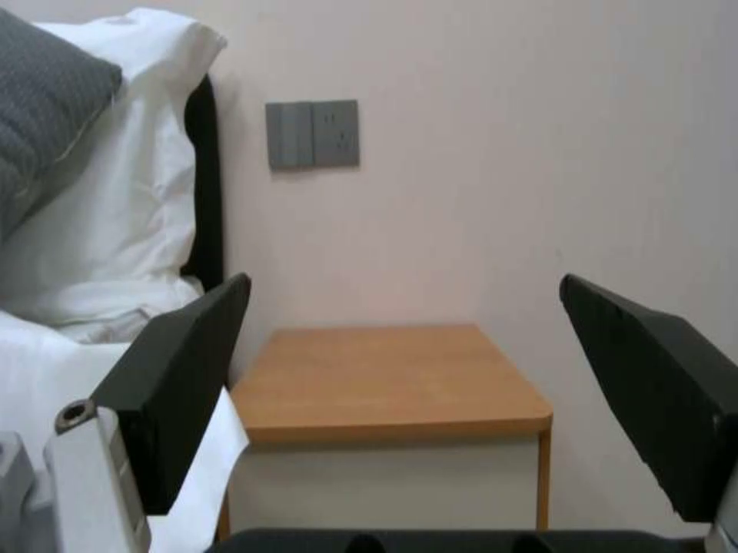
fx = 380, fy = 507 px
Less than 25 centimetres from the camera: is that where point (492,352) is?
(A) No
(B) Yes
A
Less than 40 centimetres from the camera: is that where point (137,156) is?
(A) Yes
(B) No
B
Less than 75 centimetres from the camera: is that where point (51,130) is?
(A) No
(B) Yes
B
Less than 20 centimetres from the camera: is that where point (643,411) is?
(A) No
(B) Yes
B
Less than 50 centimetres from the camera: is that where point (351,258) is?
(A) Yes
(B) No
B
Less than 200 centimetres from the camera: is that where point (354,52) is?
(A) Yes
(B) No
A
